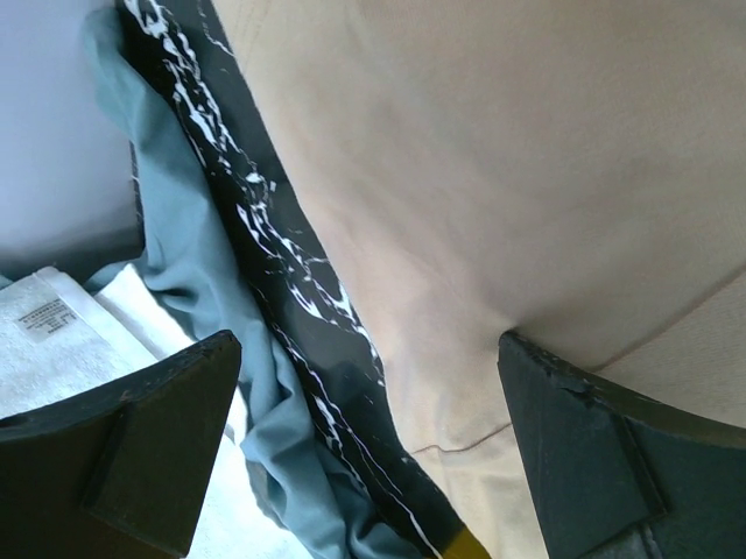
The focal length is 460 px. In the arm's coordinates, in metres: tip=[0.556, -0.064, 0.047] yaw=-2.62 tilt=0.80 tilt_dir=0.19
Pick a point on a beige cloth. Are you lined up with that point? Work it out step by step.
Beige cloth: pixel (506, 163)
Going straight down, the gripper lands at: (415, 310)
Gap right in the picture ≈ 0.025 m
Gap up in the picture ≈ 0.061 m
Picture right, in the arm's axes = (cos(yaw), sin(yaw)) = (cos(-2.62), sin(-2.62)) = (-0.867, -0.498)
Picture up, in the arm's axes = (-sin(yaw), cos(yaw)) = (0.498, -0.867)
Move = gap right × picture right + gap up × picture up = 0.025 × (-0.867, -0.498) + 0.061 × (0.498, -0.867) = (0.009, -0.065) m
Target = tip + move = (0.556, -0.064) + (0.009, -0.065) = (0.565, -0.129) m
Distance to move = √(0.009² + (-0.065)²) = 0.066 m
Lined up (within 0.02 m)? 0.066 ≥ 0.02, so no
